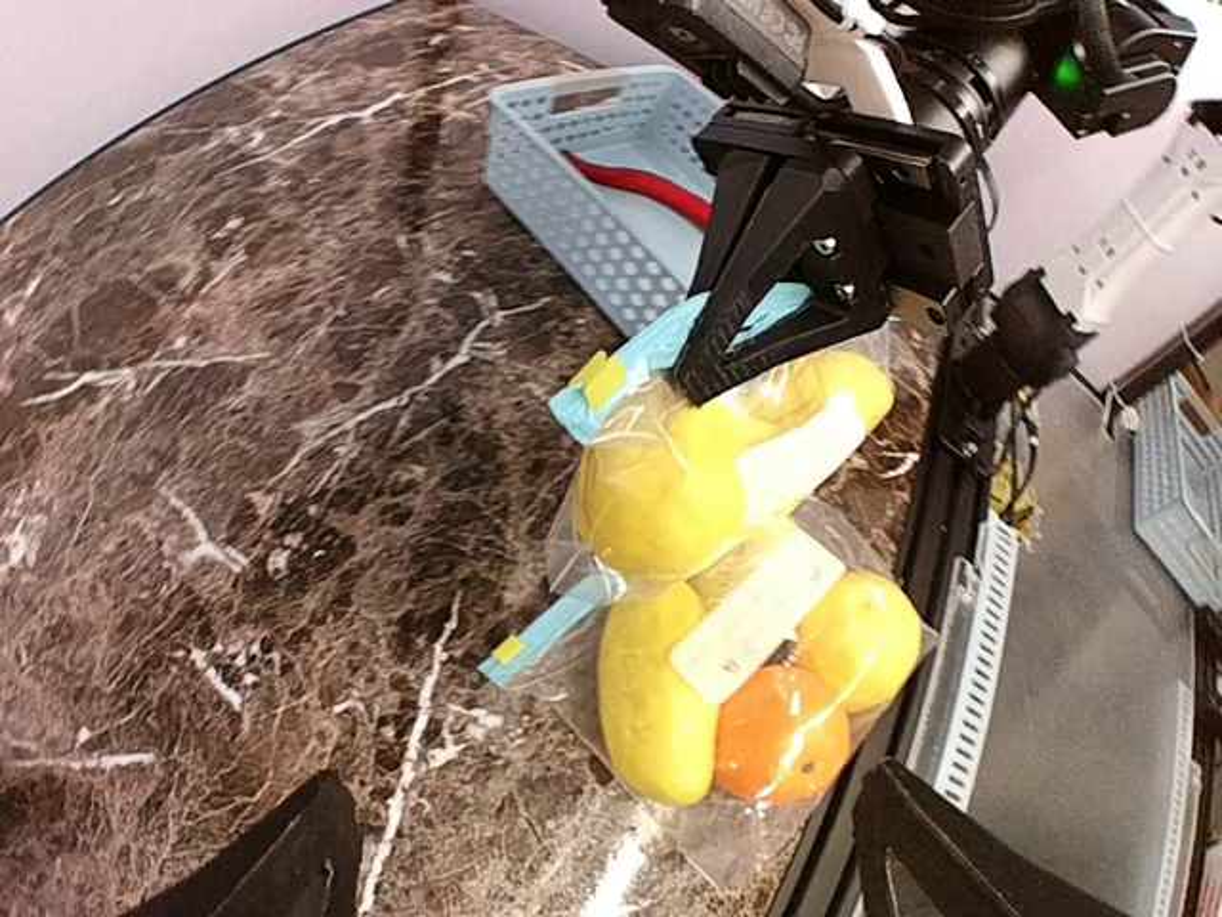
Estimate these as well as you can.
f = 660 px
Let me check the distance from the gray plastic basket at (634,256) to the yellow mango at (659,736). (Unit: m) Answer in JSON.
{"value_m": 0.280}
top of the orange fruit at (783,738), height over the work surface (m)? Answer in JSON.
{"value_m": 0.072}
